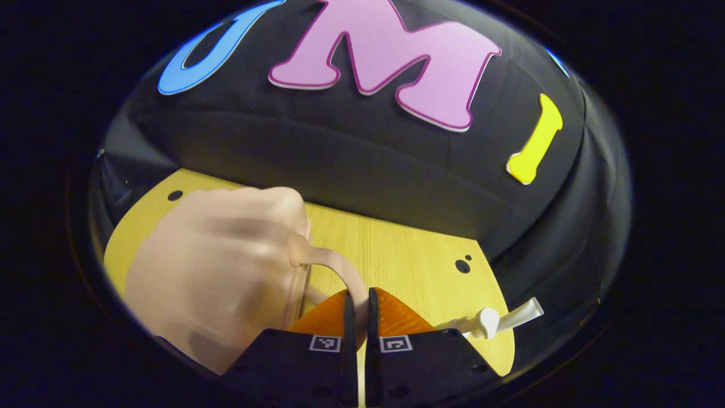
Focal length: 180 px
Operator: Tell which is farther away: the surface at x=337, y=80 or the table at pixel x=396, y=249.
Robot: the table at pixel x=396, y=249
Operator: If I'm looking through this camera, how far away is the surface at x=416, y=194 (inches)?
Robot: 16.3 in
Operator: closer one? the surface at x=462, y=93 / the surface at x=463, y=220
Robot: the surface at x=462, y=93
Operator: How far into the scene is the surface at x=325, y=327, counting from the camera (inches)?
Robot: 2.9 in
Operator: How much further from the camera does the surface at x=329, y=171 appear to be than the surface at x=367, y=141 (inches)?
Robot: 2.5 in
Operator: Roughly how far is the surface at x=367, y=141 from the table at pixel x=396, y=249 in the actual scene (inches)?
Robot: 11.7 in
